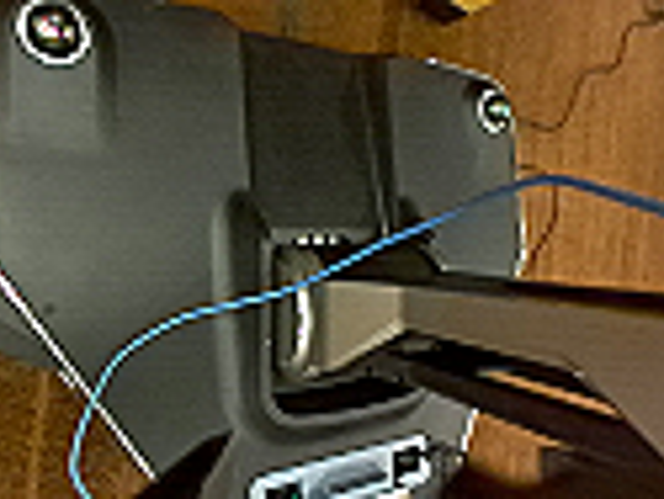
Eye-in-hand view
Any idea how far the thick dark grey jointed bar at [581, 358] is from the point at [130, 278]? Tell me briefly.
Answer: Somewhere around 339 millimeters.
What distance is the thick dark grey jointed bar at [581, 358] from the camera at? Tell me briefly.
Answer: That's 231 millimeters.
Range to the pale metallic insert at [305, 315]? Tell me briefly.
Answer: Close to 396 millimeters.
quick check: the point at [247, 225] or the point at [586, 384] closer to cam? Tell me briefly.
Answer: The point at [586, 384], it seems.
